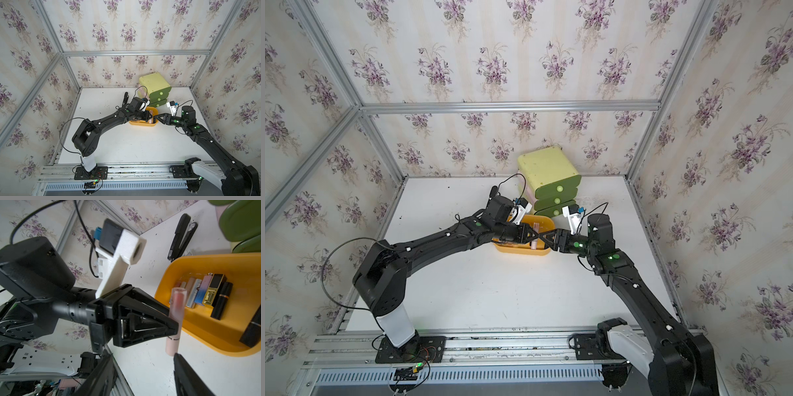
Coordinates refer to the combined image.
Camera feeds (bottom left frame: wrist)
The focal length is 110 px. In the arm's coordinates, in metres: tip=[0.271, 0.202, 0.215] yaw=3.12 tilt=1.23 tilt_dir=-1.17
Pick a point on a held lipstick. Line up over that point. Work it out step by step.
Held lipstick: at (177, 302)
Spot straight below the gripper: (224, 368)
Offset right in the image ≈ 0.020 m (measured in the arm's xy plane; from this camera angle, the point appears left of the landing spot)
Offset up in the image ≈ 0.061 m
Image right, in the arm's axes = (cos(yaw), sin(yaw)) = (cos(3.12), sin(3.12)) = (-1.000, 0.022)
Image up, in the arm's axes = (-sin(yaw), cos(yaw)) = (-0.022, -1.000)
Move = offset right × image right + offset up × image up = 0.020 × (-1.000, 0.022) + 0.061 × (-0.022, -1.000) = (-0.021, -0.061) m
New position = tip + move = (0.271, 0.202) + (-0.021, -0.061) = (0.250, 0.141) m
Length of the move = √((-0.021)² + (-0.061)²) = 0.065 m
Already lined up (within 0.02 m)? 0.065 ≥ 0.02, so no
